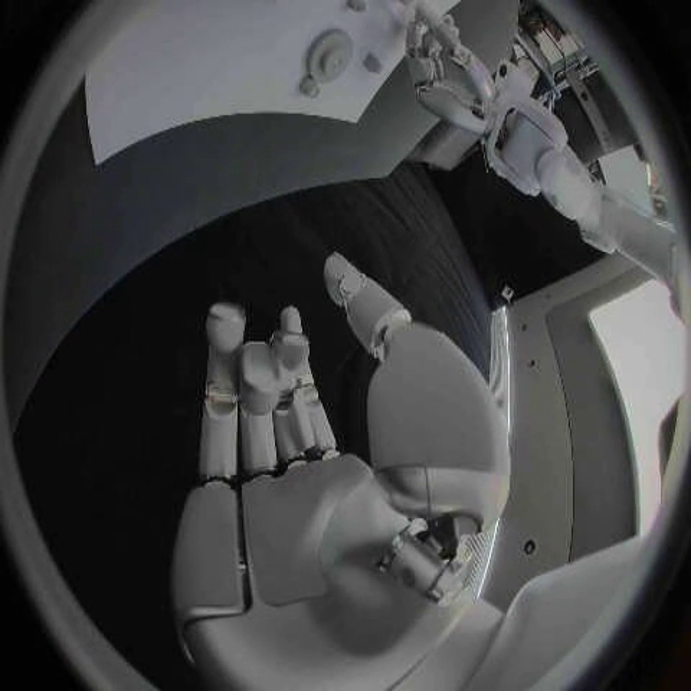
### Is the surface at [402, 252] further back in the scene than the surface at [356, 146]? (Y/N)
Y

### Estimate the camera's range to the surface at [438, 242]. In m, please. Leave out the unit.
2.201

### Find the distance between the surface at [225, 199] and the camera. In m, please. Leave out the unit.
0.241

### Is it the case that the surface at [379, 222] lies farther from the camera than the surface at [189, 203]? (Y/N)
Y

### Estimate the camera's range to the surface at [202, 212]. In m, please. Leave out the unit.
0.222

